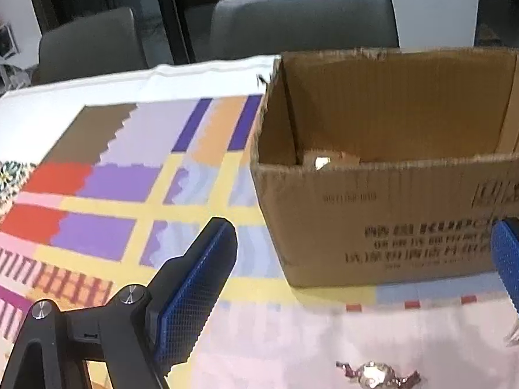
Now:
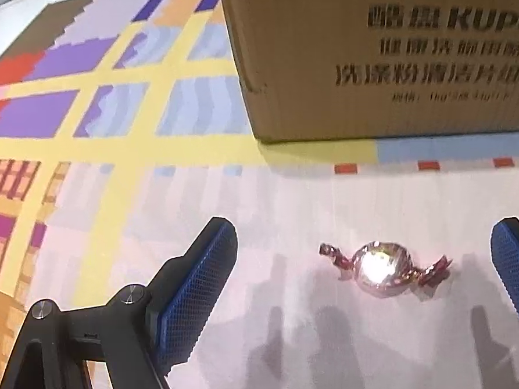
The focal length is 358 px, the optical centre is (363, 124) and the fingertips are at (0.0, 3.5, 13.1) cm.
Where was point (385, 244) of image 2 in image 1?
[377, 364]
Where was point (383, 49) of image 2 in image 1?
[376, 245]
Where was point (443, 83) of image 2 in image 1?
[420, 258]
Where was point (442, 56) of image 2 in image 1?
[418, 246]
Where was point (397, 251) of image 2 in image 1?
[385, 368]
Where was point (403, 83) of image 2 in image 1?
[392, 260]
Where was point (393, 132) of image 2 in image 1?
[388, 281]
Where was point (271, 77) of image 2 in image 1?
[301, 257]
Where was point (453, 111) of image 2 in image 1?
[430, 270]
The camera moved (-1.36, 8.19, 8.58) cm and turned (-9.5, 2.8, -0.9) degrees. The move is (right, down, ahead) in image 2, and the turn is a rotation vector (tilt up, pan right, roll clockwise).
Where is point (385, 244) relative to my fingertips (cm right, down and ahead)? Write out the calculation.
Same point in image 1: (377, 364)
Lens distortion: too large to triangulate
Depth by eye ≈ 16.1 cm
Right of the camera ≈ 1.0 cm
Down from the camera ≈ 5.6 cm
From the fingertips = (right, down, depth) − fingertips = (1.0, 5.6, 16.1) − (0.0, 3.5, 13.1) = (1.0, 2.1, 3.0) cm
Would the fingertips close on that exact spot? no
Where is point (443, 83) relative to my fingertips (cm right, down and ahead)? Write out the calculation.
Same point in image 1: (420, 258)
Lens distortion: too large to triangulate
Depth by eye ≈ 19.2 cm
Right of the camera = (x − centre x) × depth ÷ focal length = (443 − 363) × 19.2 ÷ 358 = 4.3 cm
Down from the camera = (y − centre y) × depth ÷ focal length = (83 − 124) × 19.2 ÷ 358 = -2.2 cm
From the fingertips = (right, down, depth) − fingertips = (4.3, -2.2, 19.2) − (0.0, 3.5, 13.1) = (4.3, -5.7, 6.1) cm
Would the fingertips close on that exact spot? no
